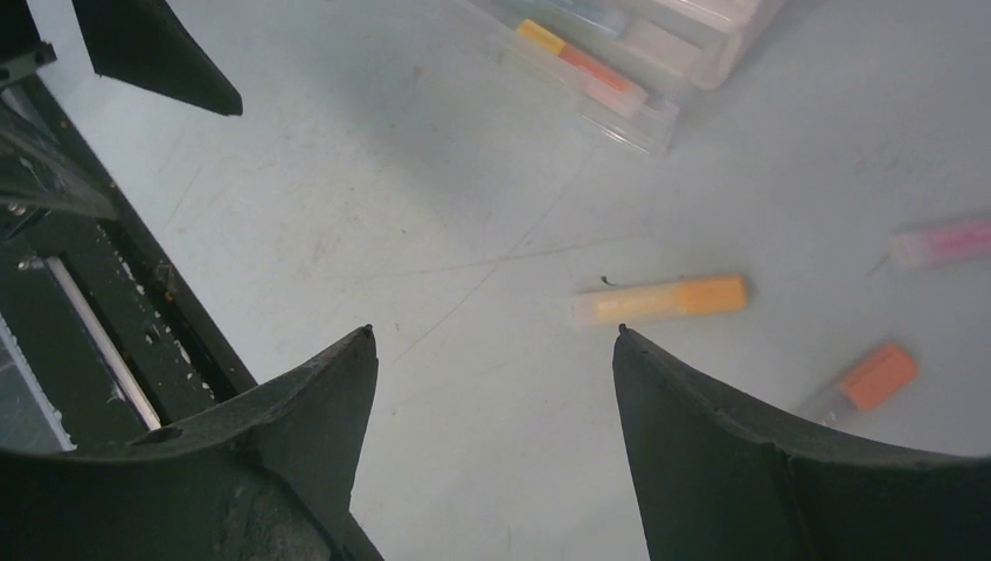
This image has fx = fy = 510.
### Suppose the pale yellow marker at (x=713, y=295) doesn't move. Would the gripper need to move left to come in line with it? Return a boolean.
false

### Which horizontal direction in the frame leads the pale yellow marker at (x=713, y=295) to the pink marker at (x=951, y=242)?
right

